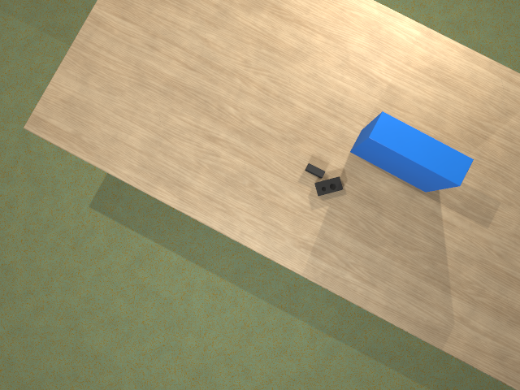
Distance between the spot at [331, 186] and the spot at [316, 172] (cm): 6
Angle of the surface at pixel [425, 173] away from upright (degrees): 0
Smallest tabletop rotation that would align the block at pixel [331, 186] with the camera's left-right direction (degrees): 15
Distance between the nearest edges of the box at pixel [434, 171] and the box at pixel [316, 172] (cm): 9
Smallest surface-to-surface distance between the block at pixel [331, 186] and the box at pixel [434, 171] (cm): 8
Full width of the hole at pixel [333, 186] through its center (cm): 2
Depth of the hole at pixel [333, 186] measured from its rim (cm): 1
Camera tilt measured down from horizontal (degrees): 86
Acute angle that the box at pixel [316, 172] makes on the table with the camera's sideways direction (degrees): 27
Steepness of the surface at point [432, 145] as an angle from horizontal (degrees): 0
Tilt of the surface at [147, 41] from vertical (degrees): 90
